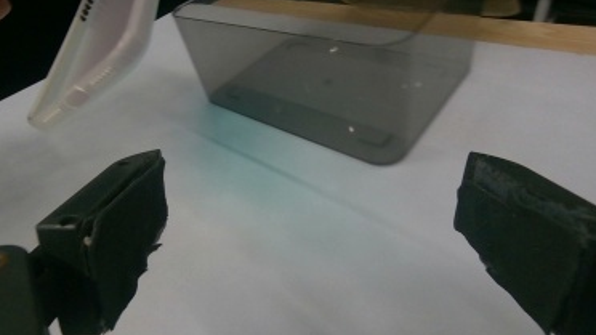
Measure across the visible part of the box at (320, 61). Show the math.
True span ≈ 25.0 cm
Edges: (193, 61), (470, 61)
Span in pixels = 470 − 193 = 277 px
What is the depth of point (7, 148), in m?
0.407
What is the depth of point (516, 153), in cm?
24.2
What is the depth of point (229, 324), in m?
0.198
